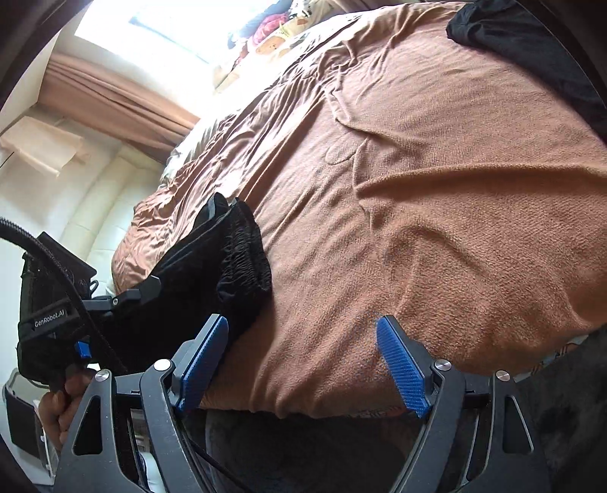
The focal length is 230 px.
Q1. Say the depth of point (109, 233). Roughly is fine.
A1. 115 centimetres.

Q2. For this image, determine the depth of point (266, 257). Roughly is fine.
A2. 24 centimetres.

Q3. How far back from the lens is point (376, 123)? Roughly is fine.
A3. 21 centimetres.

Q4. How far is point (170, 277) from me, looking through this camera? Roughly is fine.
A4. 17 centimetres.

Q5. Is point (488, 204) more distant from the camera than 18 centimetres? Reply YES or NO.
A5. NO.

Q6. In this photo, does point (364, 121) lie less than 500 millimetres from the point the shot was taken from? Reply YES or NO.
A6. YES.

